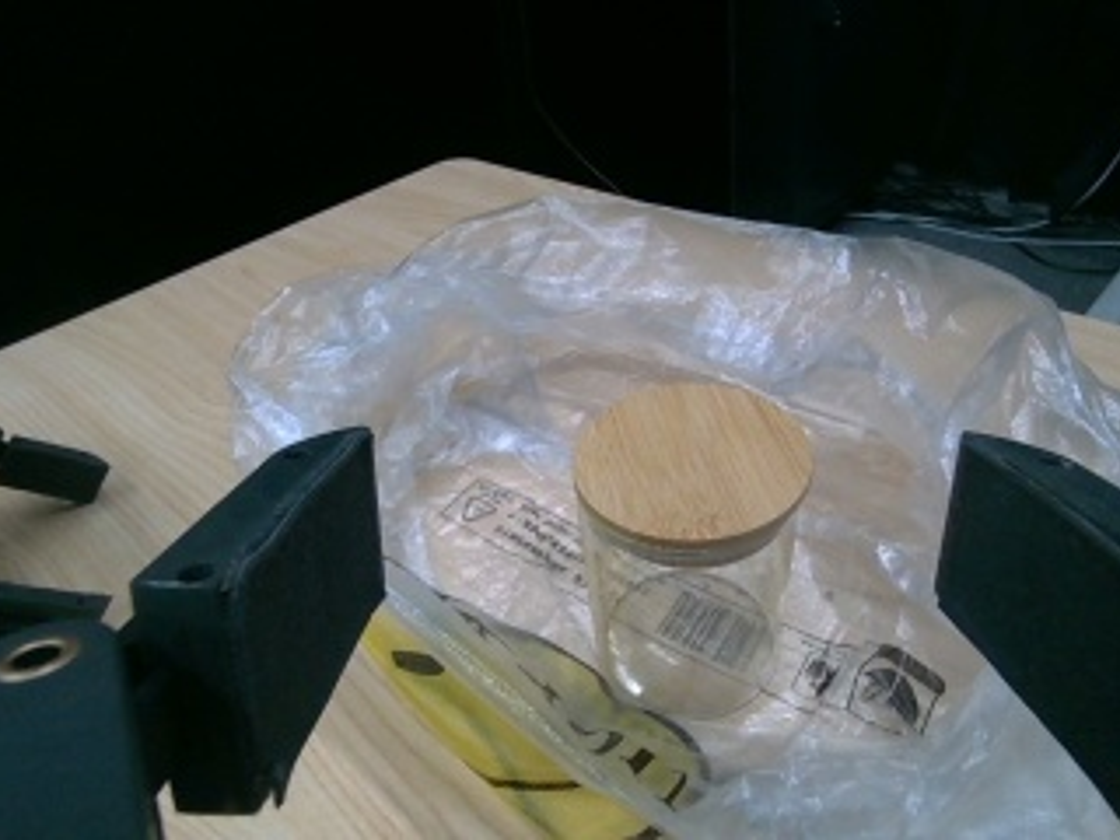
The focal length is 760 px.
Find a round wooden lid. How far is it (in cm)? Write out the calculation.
Position in the image: (694, 453)
Endpoints: (575, 467), (810, 467)
Apparent size = 810 − 575 = 235 px
True size ≈ 6.5 cm
Distance from the camera = focal length × true size ÷ apparent size = 760 × 6.5 ÷ 235 = 21.0 cm
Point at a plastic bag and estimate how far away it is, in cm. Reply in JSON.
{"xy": [572, 302], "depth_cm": 33.0}
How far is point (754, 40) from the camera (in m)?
1.551
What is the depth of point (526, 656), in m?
0.251
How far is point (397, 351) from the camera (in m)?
0.328
